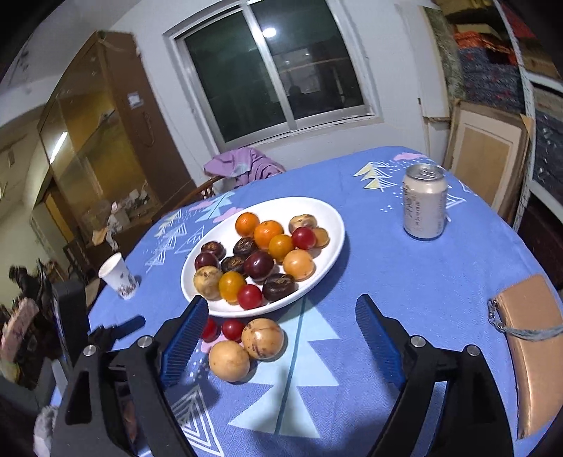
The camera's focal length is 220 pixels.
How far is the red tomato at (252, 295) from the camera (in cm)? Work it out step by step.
Actual size: about 2.9 cm
Opposite edges: (237, 299), (262, 293)
Apparent size = sqrt((262 - 237)^2 + (299 - 293)^2) = 26 px
Depth = focal length * actual size / apparent size = 220 * 2.9 / 26 = 24.5 cm
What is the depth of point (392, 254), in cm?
25.9
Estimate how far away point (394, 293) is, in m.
0.21
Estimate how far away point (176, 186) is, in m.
1.31
